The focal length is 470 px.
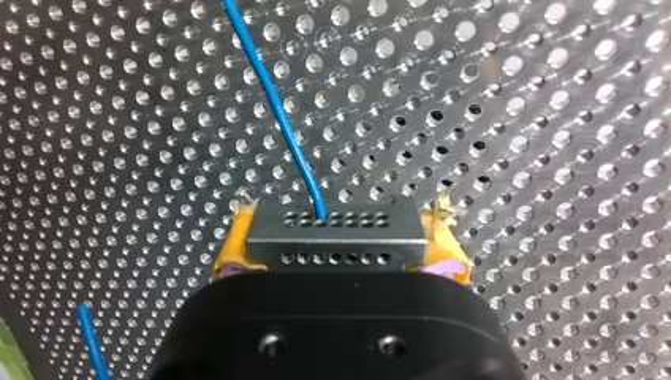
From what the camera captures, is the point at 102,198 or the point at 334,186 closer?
the point at 334,186

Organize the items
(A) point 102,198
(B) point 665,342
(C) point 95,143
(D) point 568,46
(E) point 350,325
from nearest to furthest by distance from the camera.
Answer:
(E) point 350,325 → (D) point 568,46 → (B) point 665,342 → (C) point 95,143 → (A) point 102,198

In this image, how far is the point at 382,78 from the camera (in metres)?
0.251

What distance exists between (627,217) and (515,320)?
90 mm

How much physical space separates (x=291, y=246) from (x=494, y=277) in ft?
0.665

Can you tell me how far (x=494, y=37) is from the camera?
22.6cm

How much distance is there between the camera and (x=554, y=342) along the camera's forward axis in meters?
0.291

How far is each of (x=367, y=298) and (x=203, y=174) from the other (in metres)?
0.256

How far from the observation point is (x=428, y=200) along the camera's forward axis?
27.5cm

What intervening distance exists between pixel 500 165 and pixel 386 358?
0.206m

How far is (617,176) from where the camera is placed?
23.7cm

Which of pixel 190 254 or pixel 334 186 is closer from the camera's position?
pixel 334 186

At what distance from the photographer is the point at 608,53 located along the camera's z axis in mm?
215

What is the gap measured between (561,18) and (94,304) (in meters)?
0.412

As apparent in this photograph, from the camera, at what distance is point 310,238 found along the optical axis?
116mm

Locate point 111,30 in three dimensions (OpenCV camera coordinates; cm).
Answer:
(-13.5, -10.0, 28.8)

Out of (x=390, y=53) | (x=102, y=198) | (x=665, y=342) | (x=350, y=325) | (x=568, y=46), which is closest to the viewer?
(x=350, y=325)

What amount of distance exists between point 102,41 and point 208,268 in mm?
168

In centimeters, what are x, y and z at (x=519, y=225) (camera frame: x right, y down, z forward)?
(10.3, 1.6, 26.4)

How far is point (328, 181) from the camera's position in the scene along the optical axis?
0.959 ft

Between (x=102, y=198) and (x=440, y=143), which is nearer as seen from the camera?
(x=440, y=143)

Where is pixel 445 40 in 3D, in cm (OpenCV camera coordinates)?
(5.5, -7.7, 23.3)

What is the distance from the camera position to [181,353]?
71 mm
